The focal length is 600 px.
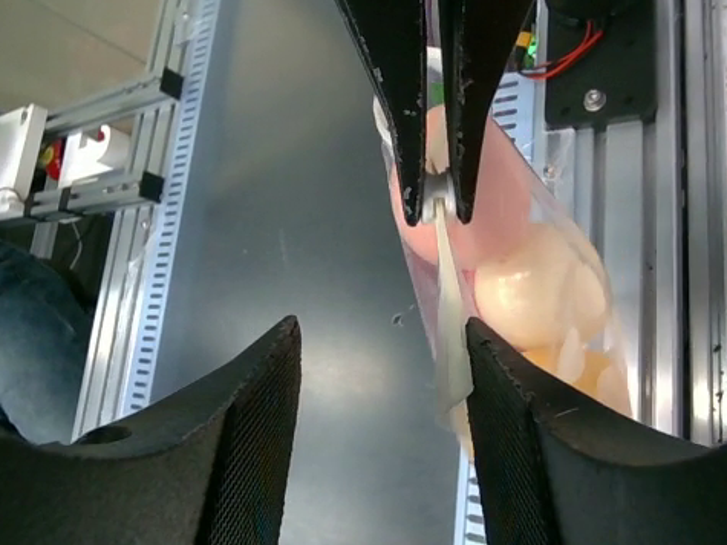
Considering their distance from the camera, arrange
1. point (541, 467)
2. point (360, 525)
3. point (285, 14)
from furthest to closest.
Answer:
point (285, 14) > point (360, 525) > point (541, 467)

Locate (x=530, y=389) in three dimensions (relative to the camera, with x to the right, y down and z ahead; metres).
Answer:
(0.026, 0.018, 0.092)

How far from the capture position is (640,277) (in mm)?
348

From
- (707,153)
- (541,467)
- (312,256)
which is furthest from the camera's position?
(312,256)

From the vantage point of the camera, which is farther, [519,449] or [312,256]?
[312,256]

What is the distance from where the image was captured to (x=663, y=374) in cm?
33.0

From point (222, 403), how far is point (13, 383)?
0.77m

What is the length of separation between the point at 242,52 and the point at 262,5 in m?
0.05

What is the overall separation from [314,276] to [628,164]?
0.832 feet

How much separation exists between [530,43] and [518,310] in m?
0.29

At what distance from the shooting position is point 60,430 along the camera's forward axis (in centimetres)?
67.1

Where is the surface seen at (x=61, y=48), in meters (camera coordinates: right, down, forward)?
(-0.579, -0.431, 1.153)

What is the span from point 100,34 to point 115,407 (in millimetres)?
809

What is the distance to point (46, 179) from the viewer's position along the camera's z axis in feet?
2.46

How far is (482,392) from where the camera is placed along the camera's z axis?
0.395 ft

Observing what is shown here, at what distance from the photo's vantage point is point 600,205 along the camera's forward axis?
0.37 m

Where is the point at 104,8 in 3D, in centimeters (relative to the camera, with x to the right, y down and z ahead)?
(-47.2, -48.2, 109.2)

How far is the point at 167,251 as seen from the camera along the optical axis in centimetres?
61.0

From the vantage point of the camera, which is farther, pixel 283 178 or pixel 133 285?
pixel 133 285

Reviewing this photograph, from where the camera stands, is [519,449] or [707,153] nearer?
[519,449]

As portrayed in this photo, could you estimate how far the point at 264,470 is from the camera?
0.333 feet

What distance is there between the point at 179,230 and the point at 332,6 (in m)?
0.27

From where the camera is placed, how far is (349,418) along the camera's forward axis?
1.462 feet
